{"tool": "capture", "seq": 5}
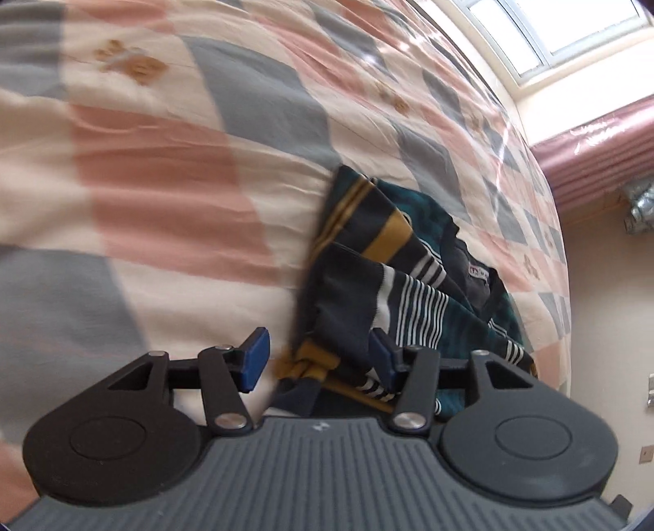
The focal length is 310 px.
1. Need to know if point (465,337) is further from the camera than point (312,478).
Yes
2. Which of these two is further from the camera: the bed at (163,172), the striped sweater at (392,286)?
Farther: the striped sweater
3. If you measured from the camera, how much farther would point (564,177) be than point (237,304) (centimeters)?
112 centimetres behind.
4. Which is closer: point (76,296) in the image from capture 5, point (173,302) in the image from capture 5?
Point (76,296) in the image from capture 5 is nearer.
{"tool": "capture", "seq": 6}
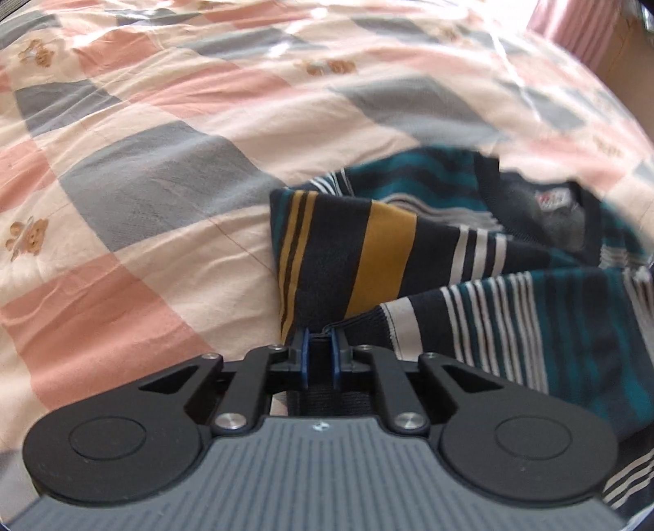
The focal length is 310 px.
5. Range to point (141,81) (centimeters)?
I'd estimate 29 centimetres.
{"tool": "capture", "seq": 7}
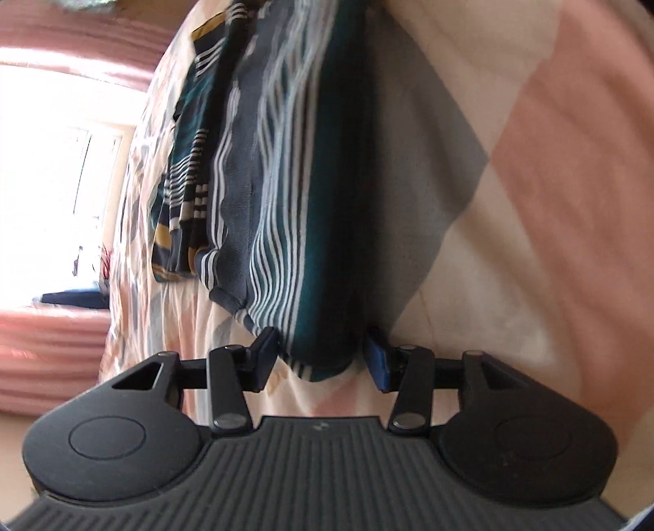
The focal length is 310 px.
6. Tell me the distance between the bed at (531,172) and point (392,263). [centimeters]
It comes to 7 centimetres.
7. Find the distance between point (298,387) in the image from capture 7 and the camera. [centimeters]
Around 16 centimetres.
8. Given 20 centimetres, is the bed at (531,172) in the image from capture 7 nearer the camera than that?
Yes
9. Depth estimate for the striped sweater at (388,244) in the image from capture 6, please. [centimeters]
17 centimetres or so.
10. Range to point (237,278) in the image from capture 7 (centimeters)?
Maybe 21 centimetres.
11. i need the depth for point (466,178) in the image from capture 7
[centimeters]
That's 10 centimetres.
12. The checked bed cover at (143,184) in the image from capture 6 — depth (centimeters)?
The checked bed cover at (143,184) in the image from capture 6 sits about 19 centimetres away.
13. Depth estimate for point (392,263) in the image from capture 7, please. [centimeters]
Close to 13 centimetres.
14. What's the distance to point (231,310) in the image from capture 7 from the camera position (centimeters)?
Roughly 21 centimetres from the viewpoint.
